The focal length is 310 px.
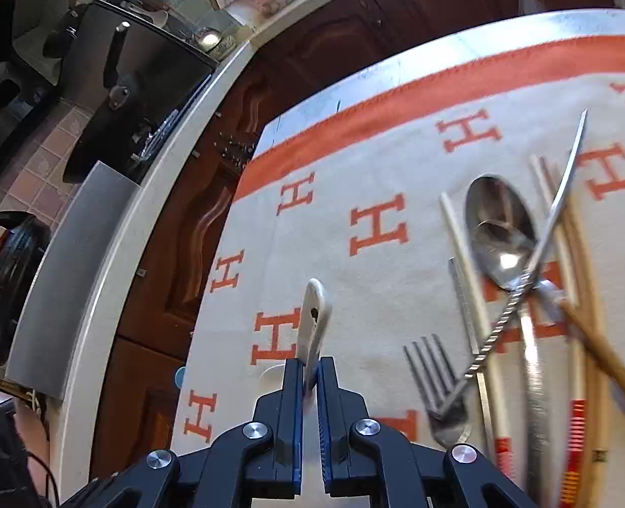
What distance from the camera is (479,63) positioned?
240 millimetres

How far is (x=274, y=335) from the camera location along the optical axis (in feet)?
0.749

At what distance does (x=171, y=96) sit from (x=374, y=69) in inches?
26.47

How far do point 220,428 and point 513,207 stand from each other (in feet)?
0.843

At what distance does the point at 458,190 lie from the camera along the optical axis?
0.620 feet

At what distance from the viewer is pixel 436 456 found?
0.067 m

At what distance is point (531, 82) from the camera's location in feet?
0.618

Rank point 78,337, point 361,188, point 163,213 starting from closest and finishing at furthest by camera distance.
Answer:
point 361,188
point 78,337
point 163,213

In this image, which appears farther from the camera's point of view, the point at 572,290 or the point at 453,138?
the point at 453,138

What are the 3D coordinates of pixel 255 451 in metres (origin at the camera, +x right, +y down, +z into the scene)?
(-0.015, 0.051, 0.068)

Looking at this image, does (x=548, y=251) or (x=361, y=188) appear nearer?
(x=548, y=251)

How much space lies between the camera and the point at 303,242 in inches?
10.29

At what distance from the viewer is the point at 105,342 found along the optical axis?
287 millimetres

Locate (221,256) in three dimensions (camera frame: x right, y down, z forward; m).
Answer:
(-0.102, 0.002, 0.341)

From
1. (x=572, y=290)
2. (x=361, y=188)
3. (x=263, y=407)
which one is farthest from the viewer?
(x=361, y=188)

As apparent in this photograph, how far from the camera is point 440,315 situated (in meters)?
0.157

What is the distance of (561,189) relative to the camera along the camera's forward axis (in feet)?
0.459

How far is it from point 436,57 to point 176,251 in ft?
1.421

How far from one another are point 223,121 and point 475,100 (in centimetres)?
49.2

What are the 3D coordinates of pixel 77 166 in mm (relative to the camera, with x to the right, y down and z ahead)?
(-518, -216, 529)

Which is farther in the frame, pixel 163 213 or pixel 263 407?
pixel 163 213

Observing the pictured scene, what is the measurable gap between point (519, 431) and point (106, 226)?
50.2cm

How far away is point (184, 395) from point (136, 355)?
0.118 meters
